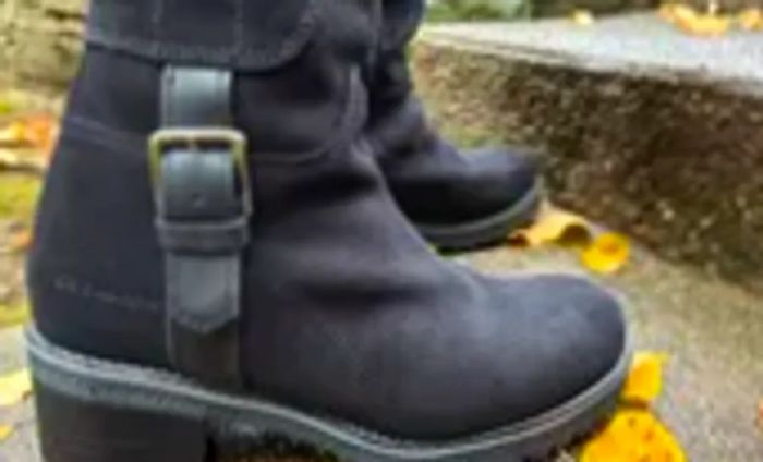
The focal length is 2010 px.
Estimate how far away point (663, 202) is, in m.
1.23
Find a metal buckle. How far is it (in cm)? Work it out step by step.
Position in the image: (202, 147)
Edges: (149, 138), (247, 162)
Span in the image = √((247 − 149)² + (162 − 138)²) = 101 px
Real span ≈ 4.5 cm
Distance from the camera = focal length × real span / span in the image = 2010 × 4.5 / 101 = 89.6 cm
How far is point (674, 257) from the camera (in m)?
1.23
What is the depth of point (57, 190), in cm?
93.2
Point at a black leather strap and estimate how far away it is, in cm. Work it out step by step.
Position in the image: (202, 222)
Edges: (193, 68), (208, 381)
Span in the image = √((208 − 193)² + (381 − 68)²) = 313 px
Real span ≈ 14.0 cm
Distance from the camera = focal length × real span / span in the image = 2010 × 14.0 / 313 = 89.9 cm
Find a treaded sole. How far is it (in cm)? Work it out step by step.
Position in the image: (485, 225)
Edges: (432, 243), (540, 206)
Span in the image = √((540 − 432)² + (243 − 206)²) = 114 px
Real span ≈ 7.1 cm
Distance from the camera = focal length × real span / span in the image = 2010 × 7.1 / 114 = 125.2 cm
